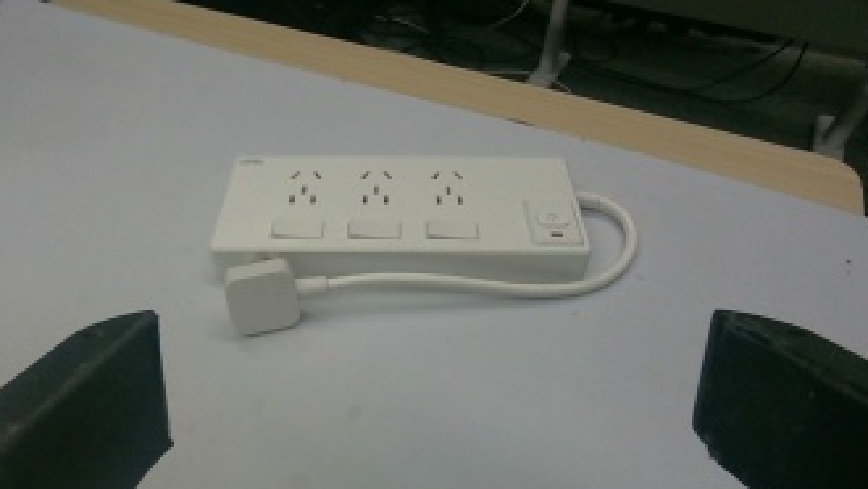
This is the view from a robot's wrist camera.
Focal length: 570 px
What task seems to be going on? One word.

Grasping

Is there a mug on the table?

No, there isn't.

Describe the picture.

A white power strip with its short cord and plug lies on a white table with a wood-toned edge, with two dark gripper fingers in the lower corners.

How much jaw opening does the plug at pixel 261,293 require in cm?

3.5 centimetres

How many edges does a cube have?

A cube has 12 edges.

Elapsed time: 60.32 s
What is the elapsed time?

60.32 s

